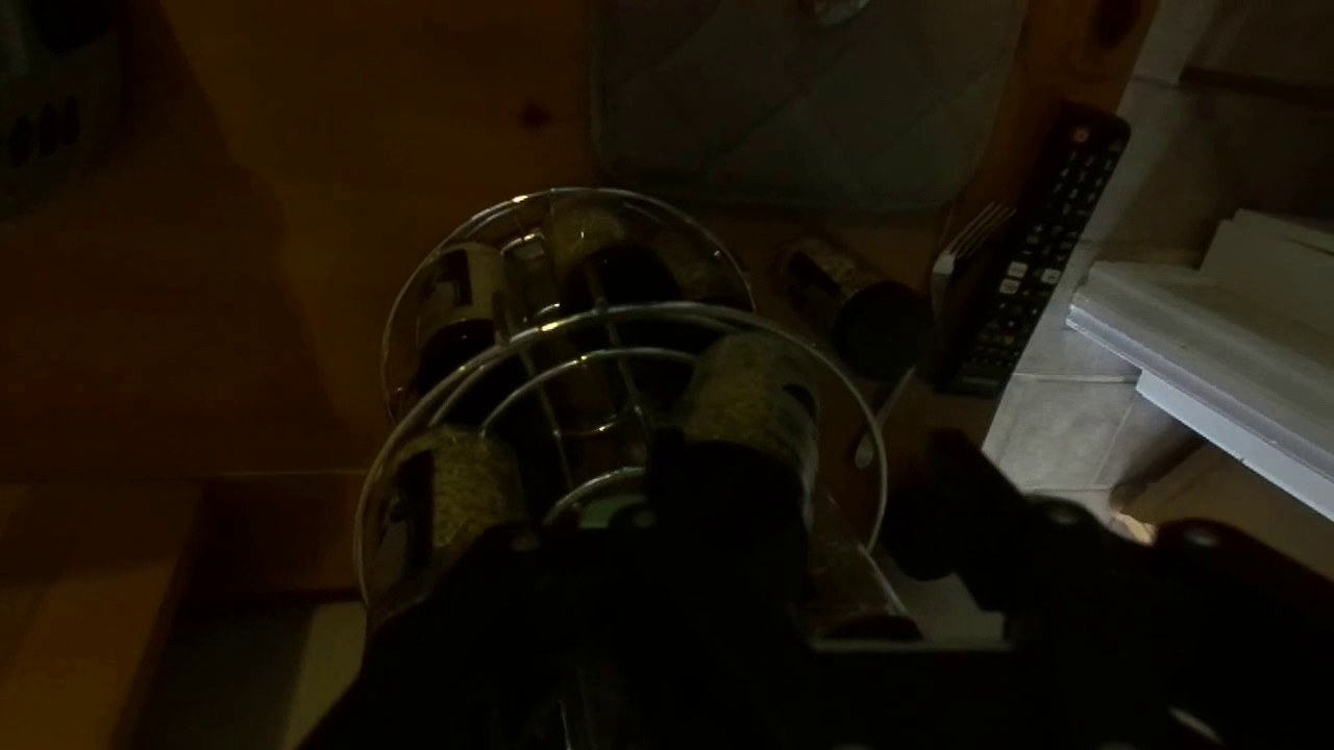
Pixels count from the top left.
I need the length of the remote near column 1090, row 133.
It comes to about 166 mm.
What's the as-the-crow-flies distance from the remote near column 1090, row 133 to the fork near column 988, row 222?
Roughly 62 mm.
